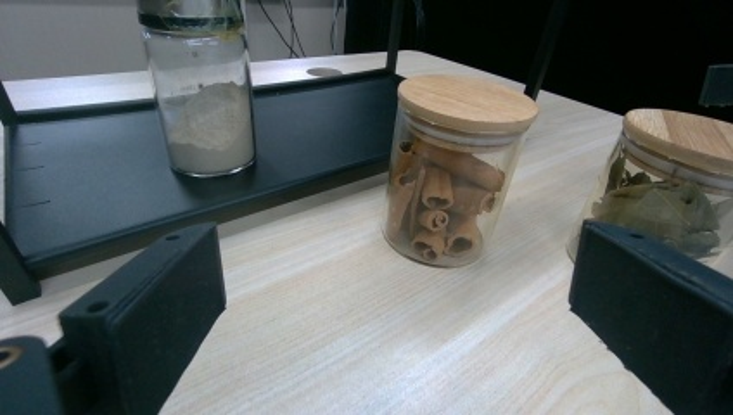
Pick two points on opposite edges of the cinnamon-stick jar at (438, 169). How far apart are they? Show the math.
True size: about 6.0 cm
Opposite edges: (391, 164), (510, 178)
Size in pixels = sqrt((510 - 391)^2 + (178 - 164)^2) = 120 px
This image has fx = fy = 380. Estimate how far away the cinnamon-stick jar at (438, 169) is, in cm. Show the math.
Distance = focal length * true size / size in pixels = 380 * 6.0 / 120 = 19.0 cm
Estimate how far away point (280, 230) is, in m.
0.228
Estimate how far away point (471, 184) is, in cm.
18.0
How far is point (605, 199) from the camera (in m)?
0.200
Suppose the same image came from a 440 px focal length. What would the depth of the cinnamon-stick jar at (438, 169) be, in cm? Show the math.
Distance = focal length * true size / size in pixels = 440 * 6.0 / 120 = 22.0 cm
